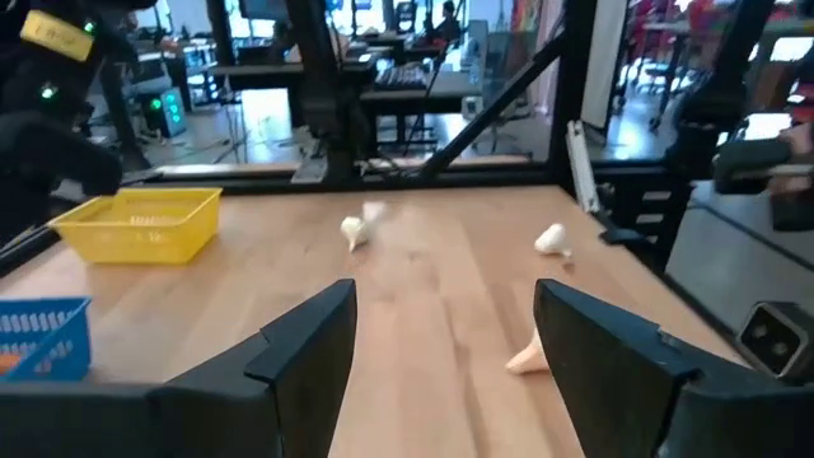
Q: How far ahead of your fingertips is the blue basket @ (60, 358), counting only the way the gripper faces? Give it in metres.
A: 0.148
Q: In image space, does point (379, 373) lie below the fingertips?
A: yes
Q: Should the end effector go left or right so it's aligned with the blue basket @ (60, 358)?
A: left
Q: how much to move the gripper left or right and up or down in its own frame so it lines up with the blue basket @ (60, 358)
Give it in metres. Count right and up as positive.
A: (-0.263, -0.129)
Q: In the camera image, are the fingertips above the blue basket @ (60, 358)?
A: yes
